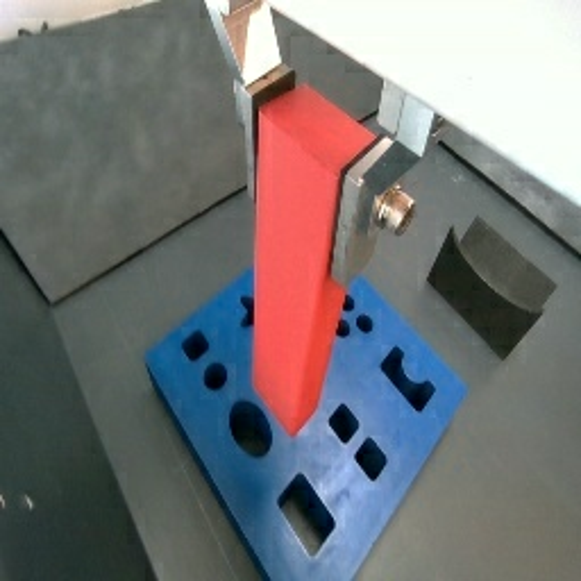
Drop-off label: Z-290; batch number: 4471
What's the range from the camera to the spot at (62,268)? Answer: 16.3 in
For this photo, is the spot at (561,325) or the bar at (296,262) closer to the camera? Answer: the bar at (296,262)
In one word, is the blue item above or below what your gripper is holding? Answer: Below
In this image, which is closer: the spot at (91,425) or the spot at (275,289)? Answer: the spot at (275,289)
Camera-to-spot at (219,300) range? Answer: 14.9 in
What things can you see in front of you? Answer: A red block held in gripper jaws, a blue board with holes of different shapes, and a dark block with a curved cutout.
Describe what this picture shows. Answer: Your gripper is holding a long red block over a blue board with variously shaped holes, while a dark block with a curved cutout sits nearby on a grey surface.
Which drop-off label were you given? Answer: The label is Z-290.
